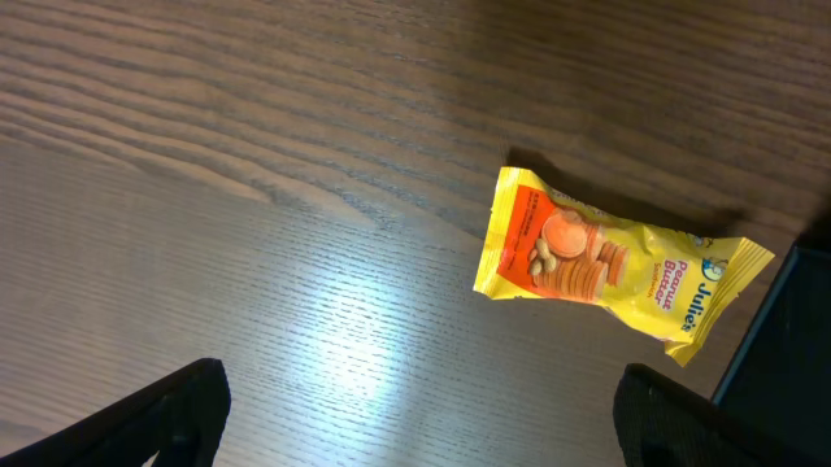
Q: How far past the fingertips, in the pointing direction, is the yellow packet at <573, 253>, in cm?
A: Roughly 9.6 cm.
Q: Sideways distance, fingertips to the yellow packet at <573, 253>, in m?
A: It's 0.070 m right.
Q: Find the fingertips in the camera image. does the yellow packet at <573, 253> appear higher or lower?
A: In the camera image, the yellow packet at <573, 253> appears higher than the fingertips.
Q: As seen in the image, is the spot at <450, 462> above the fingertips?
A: No.
